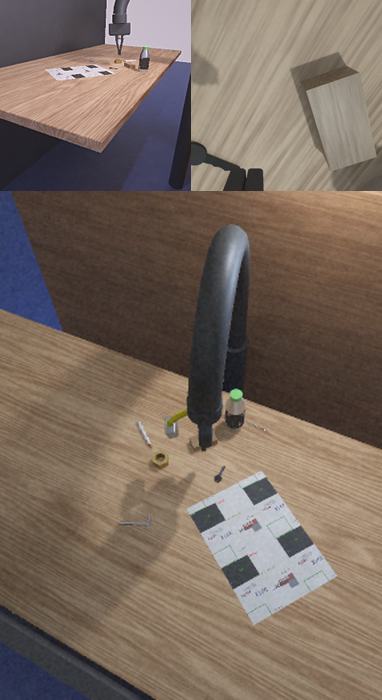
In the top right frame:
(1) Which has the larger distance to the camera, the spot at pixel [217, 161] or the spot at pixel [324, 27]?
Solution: The spot at pixel [217, 161]
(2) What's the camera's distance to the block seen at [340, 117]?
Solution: 13.9 centimetres
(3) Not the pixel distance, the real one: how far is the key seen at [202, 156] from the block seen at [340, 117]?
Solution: 10.6 centimetres
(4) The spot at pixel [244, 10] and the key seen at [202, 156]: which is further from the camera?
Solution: The key seen at [202, 156]
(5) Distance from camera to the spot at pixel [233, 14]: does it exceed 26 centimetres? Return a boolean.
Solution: False
